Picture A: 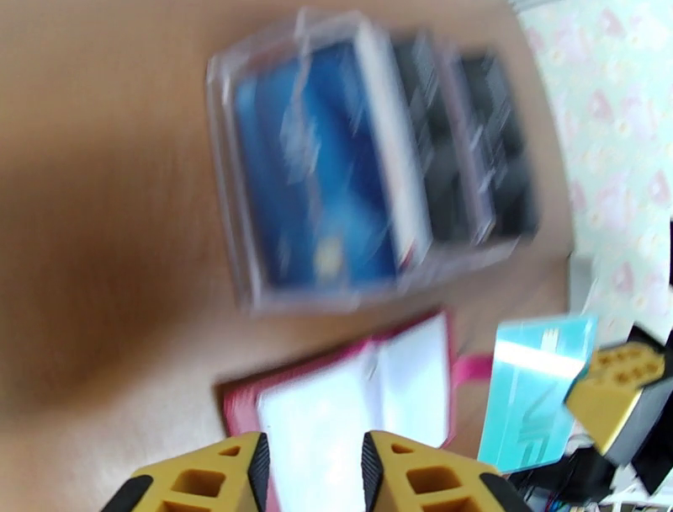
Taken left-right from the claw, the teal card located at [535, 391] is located 87 mm to the right.
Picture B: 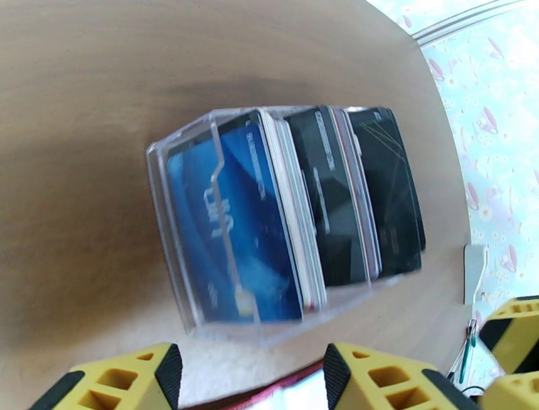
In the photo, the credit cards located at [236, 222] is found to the left of the gripper.
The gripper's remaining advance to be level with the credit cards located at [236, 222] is 41 mm.
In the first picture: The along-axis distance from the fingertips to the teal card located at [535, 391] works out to 24 mm.
